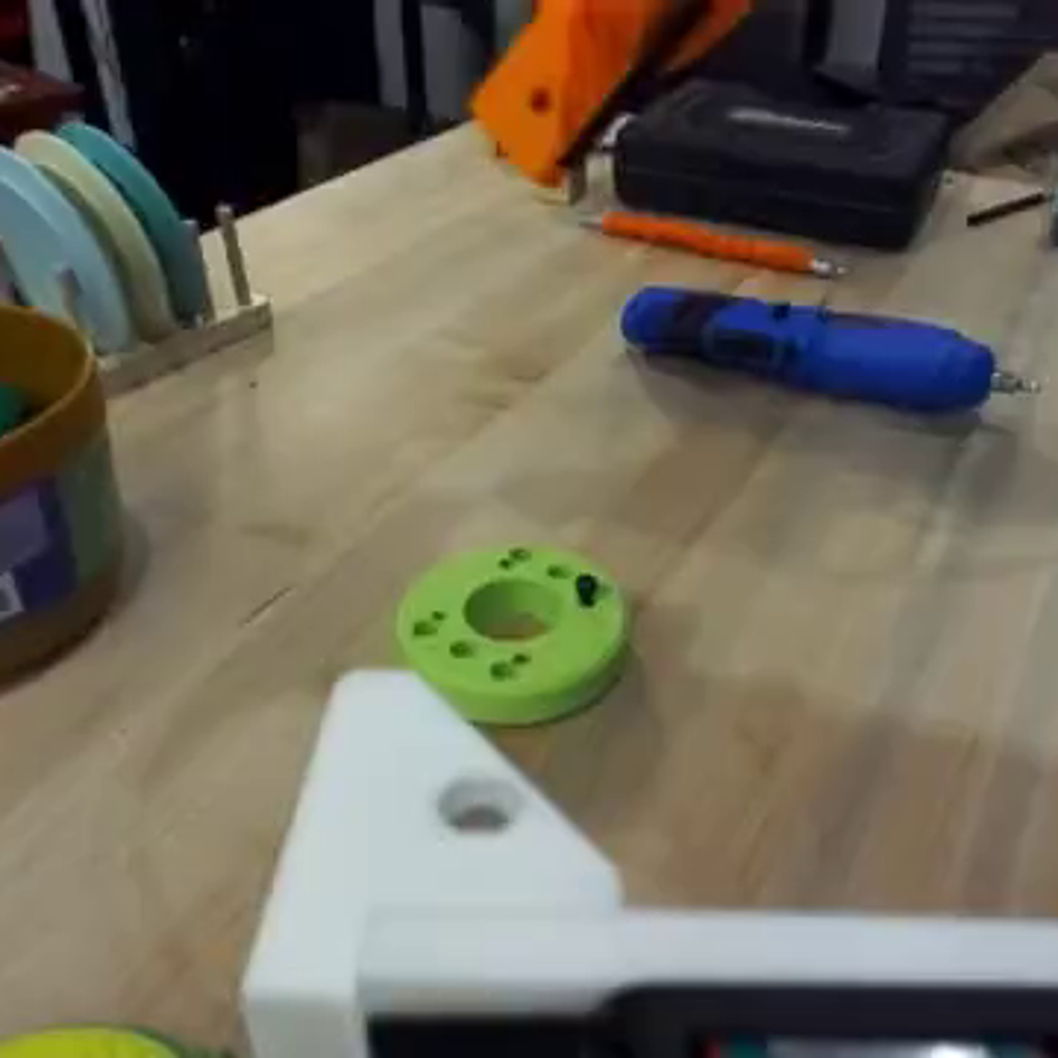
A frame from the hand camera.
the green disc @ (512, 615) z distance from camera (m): 0.427
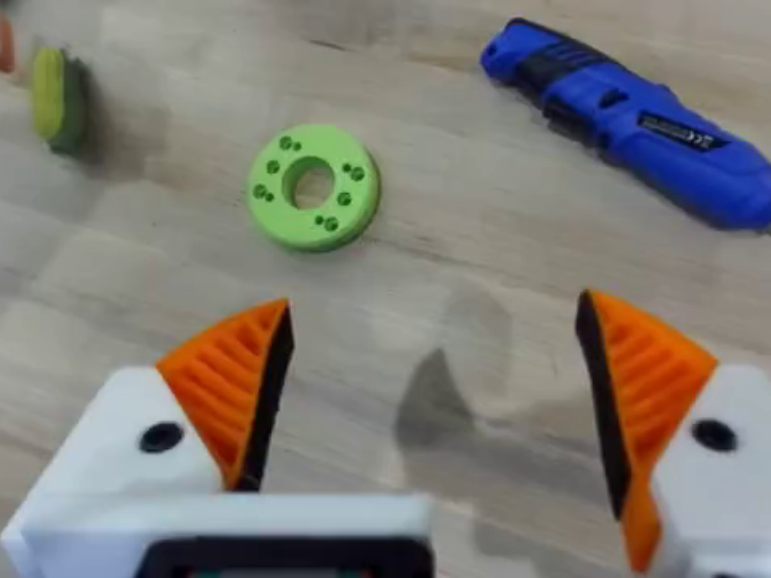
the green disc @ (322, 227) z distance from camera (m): 0.395
